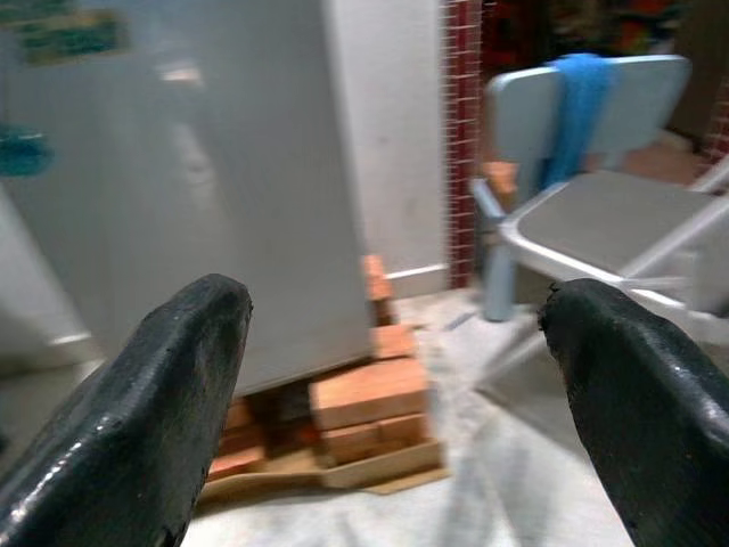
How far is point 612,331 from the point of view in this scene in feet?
0.250

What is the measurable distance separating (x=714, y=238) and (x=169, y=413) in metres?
0.690

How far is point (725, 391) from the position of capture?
6.1 cm

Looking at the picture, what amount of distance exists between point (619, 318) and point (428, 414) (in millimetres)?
987

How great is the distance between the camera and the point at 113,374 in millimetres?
63

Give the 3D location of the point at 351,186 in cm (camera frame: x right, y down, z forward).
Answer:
(-2.0, -12.6, 70.3)

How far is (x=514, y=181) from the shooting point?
3.444ft

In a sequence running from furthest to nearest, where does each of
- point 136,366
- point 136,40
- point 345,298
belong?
point 345,298 > point 136,40 > point 136,366

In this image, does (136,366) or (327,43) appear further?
(327,43)

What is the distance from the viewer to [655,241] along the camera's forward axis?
0.758 metres

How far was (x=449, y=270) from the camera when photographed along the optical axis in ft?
4.336

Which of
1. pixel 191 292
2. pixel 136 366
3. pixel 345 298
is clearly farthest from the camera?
pixel 345 298

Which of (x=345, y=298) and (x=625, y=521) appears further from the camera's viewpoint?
(x=345, y=298)

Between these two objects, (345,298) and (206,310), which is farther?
(345,298)

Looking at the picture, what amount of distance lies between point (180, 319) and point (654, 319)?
0.076 m

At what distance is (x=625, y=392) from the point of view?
0.073m

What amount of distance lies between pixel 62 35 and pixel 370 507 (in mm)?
859

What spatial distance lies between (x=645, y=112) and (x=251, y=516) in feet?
3.650

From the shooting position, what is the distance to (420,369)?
86.8 cm

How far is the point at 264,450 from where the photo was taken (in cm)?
93.5

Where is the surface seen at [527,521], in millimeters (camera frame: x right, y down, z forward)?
(288, 445, 808)

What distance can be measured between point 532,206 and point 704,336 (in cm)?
35.6

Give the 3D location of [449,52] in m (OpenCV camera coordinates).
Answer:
(0.186, -0.475, 1.009)
